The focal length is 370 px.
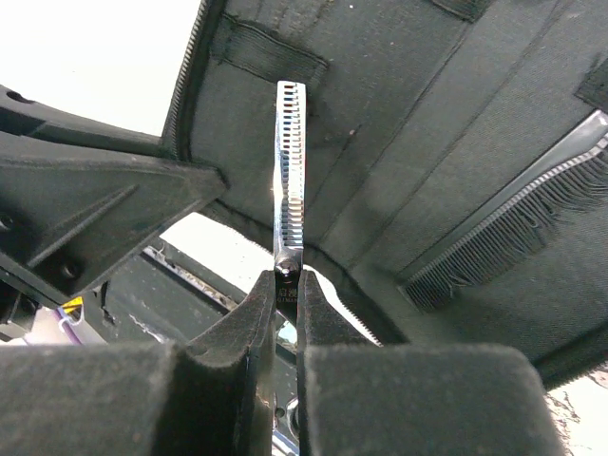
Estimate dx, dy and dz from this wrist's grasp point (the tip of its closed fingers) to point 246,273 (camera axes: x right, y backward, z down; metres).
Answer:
(-0.032, -0.089, 0.008)

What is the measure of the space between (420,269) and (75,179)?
143 mm

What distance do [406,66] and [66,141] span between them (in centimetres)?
13.7

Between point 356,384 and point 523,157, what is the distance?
0.13 meters

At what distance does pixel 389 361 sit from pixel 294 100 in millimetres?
125

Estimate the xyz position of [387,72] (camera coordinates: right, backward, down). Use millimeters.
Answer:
(32, -149, -63)

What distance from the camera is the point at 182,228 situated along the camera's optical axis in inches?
10.50

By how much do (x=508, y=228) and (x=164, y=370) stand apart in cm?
13.6

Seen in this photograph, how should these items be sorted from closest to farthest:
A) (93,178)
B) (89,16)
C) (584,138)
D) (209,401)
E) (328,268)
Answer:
(209,401) < (584,138) < (93,178) < (328,268) < (89,16)

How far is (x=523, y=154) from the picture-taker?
12.8cm

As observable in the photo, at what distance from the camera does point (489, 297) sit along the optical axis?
0.14 m

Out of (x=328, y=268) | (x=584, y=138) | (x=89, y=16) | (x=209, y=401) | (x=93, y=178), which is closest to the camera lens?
(x=209, y=401)

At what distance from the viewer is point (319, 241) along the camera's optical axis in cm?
19.5

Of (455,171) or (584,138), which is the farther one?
(455,171)

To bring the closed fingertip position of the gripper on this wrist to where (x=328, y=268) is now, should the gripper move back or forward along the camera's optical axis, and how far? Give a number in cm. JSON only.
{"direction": "forward", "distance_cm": 4.4}

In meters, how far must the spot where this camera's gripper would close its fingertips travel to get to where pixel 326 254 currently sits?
0.05

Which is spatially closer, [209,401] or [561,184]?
[209,401]

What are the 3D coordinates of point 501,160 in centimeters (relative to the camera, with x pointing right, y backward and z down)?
(7.0, -13.3, -2.5)

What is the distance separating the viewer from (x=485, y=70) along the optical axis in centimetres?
13.1

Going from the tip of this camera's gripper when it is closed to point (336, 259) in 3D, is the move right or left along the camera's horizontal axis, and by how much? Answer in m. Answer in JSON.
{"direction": "right", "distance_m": 0.022}

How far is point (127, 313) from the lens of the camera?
1.137 feet

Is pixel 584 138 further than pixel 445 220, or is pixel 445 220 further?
pixel 445 220

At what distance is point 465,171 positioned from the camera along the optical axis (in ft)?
0.46

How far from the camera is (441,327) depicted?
0.16m

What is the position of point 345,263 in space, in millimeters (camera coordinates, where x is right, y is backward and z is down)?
(20, -189, 17)

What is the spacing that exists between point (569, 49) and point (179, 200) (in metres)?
0.15

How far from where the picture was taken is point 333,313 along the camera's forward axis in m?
0.10
